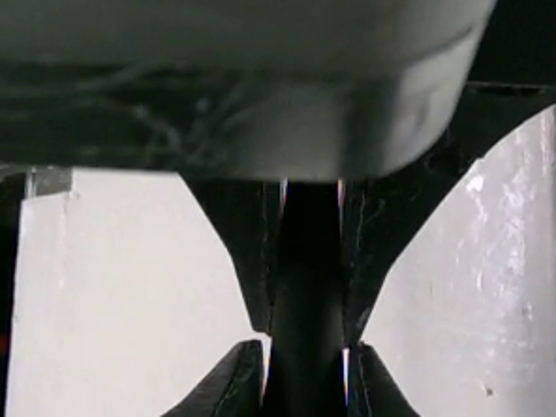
- Is it the point at <23, 201> or the point at <354, 310> that's farther from the camera?
= point at <23, 201>
- How much farther than the point at <277, 280> is the point at <386, 335> from the camera? (in inches) Digits only.
= 14.0
- What is the direct line distance between the point at <386, 335> and the point at <23, 201>? (in inches) Digits only.
= 20.2
- How far from the point at <333, 216> is the point at <102, 226>? (in inches) Digits only.
= 24.4
- Is the point at <333, 216> more remote from the camera than the point at <432, 316>? (yes/no)
= no
- What's the depth to the point at <102, 226>? (in inches) Digits only.
= 29.6
- Report the point-to-point distance between the point at <432, 316> and the point at <277, 280>. (in inches) Digits only.
= 14.0
